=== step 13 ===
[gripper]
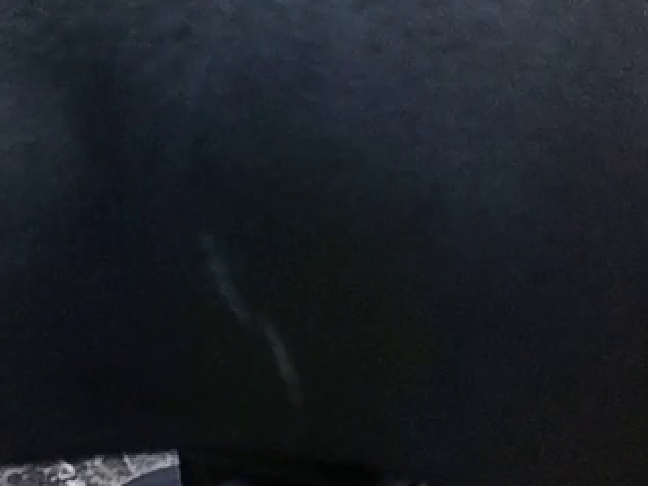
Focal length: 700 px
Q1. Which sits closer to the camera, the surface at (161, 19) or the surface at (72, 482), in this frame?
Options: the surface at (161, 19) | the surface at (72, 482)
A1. the surface at (161, 19)

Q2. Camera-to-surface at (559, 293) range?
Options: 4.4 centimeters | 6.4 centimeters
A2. 4.4 centimeters

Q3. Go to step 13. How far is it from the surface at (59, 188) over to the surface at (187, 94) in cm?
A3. 1.2 centimeters

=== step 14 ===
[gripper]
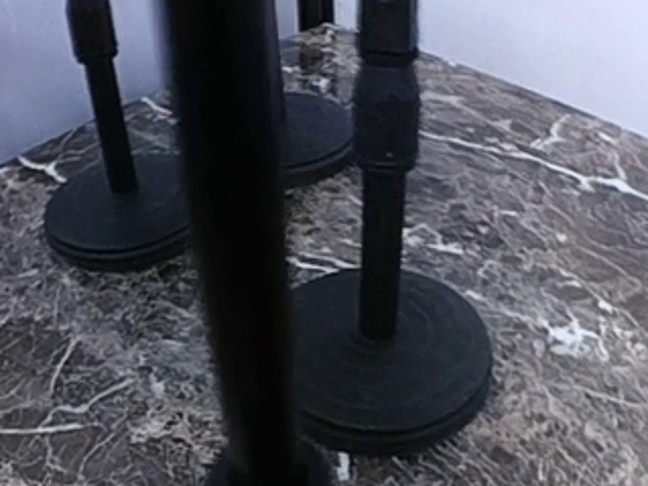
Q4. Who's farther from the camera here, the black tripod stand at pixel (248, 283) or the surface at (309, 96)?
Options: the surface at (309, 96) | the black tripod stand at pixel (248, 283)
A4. the surface at (309, 96)

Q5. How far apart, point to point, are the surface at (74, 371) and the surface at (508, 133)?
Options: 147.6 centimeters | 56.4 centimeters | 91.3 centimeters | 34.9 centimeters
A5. 34.9 centimeters

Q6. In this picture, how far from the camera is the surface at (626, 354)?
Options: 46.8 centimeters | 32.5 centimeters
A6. 32.5 centimeters

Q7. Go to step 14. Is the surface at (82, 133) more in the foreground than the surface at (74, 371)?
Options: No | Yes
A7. No

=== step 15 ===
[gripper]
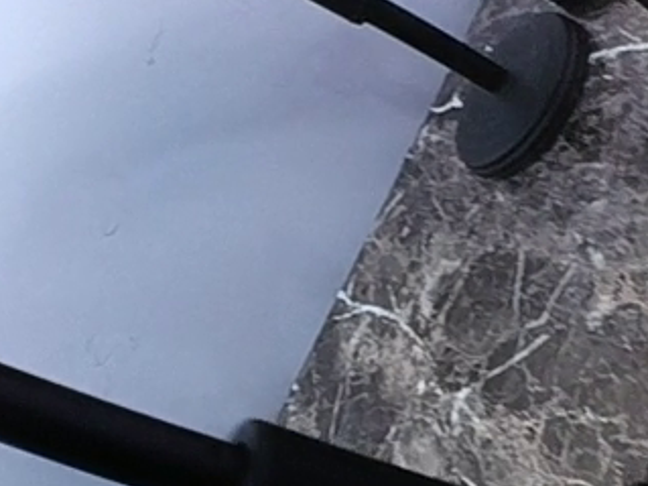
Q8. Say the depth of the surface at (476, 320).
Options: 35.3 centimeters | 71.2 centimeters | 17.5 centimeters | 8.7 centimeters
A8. 35.3 centimeters

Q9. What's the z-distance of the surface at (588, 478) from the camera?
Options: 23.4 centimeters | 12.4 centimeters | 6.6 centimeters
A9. 23.4 centimeters

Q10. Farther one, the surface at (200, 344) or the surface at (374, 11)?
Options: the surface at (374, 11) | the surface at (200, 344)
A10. the surface at (200, 344)

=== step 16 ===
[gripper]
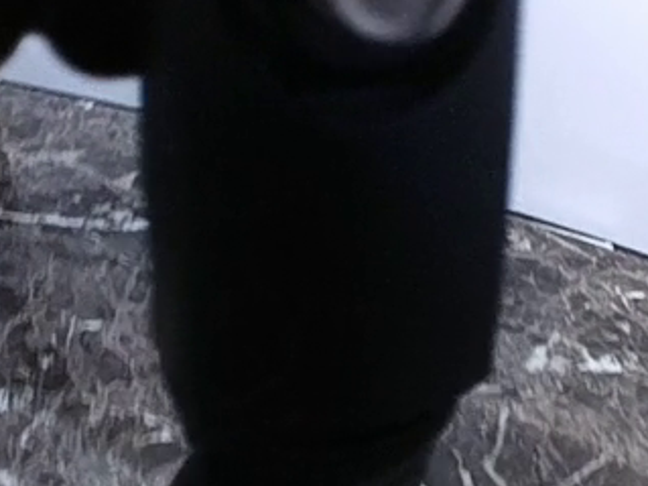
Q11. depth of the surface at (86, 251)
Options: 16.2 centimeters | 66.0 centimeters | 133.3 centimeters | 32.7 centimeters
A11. 32.7 centimeters

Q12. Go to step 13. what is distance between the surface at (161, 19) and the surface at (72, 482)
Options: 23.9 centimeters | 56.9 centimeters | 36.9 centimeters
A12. 36.9 centimeters

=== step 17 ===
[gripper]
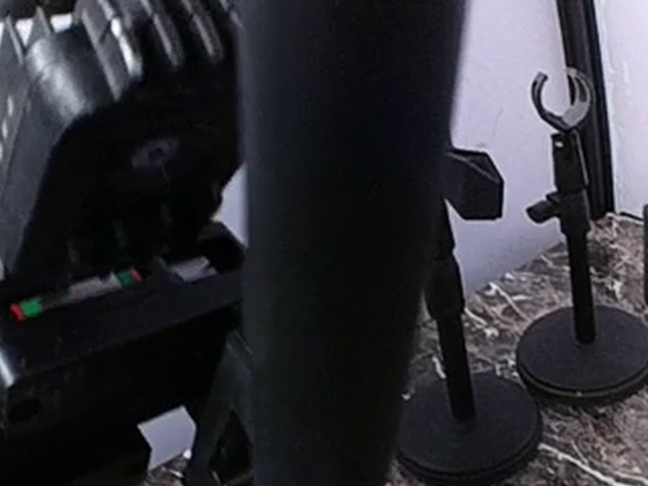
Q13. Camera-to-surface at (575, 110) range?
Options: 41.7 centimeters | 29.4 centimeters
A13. 41.7 centimeters

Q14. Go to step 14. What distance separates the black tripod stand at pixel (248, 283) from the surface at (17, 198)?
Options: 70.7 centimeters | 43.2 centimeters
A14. 43.2 centimeters

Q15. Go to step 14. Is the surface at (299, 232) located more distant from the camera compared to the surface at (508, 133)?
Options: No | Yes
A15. No

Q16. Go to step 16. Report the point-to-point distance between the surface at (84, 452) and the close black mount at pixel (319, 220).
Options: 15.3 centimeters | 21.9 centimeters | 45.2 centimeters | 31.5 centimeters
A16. 21.9 centimeters

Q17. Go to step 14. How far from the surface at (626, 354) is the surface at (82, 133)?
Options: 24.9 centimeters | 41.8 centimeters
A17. 41.8 centimeters

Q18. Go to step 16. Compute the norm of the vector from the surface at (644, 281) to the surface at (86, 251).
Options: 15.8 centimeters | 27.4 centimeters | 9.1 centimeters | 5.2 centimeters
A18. 27.4 centimeters

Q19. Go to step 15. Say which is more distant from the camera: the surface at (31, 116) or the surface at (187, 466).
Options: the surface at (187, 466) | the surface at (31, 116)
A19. the surface at (31, 116)

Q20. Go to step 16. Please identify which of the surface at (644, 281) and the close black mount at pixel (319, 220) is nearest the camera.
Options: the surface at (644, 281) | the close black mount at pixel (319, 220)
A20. the close black mount at pixel (319, 220)

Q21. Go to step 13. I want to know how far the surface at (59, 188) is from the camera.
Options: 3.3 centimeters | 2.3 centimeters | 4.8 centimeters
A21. 4.8 centimeters

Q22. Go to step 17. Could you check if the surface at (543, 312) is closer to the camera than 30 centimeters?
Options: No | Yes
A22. No

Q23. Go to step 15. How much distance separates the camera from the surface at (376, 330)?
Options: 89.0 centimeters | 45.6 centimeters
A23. 45.6 centimeters

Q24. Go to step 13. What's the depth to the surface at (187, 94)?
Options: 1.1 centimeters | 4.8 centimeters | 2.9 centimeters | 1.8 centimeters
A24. 4.8 centimeters

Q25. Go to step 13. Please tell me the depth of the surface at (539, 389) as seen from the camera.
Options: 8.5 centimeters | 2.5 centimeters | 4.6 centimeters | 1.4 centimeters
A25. 4.6 centimeters

